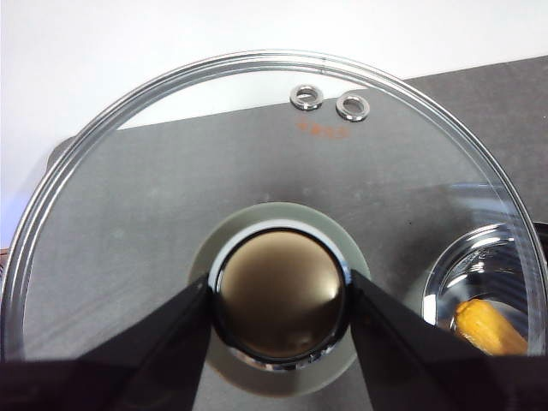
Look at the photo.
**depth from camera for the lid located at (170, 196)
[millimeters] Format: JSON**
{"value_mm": 655}

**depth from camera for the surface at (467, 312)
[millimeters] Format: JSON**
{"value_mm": 427}

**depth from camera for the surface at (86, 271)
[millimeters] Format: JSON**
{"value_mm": 596}

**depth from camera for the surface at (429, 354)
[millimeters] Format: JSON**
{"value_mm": 79}

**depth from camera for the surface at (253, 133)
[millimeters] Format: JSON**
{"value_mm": 708}

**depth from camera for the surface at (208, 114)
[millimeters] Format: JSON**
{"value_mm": 738}

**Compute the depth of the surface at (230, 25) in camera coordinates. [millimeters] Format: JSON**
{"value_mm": 580}

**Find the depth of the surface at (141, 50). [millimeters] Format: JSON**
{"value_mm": 594}

